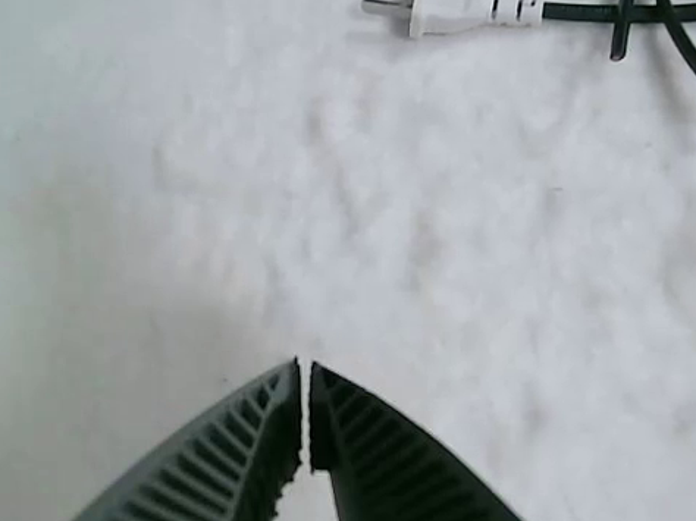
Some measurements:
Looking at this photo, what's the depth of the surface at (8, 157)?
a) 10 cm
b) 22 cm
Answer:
b
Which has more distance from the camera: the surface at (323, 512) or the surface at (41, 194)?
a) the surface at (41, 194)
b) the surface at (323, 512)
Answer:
a
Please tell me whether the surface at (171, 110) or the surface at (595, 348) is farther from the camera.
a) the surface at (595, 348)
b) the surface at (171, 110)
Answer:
b
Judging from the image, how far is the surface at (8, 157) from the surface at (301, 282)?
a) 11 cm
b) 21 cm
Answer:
a
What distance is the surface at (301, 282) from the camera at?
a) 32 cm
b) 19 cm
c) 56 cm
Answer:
b
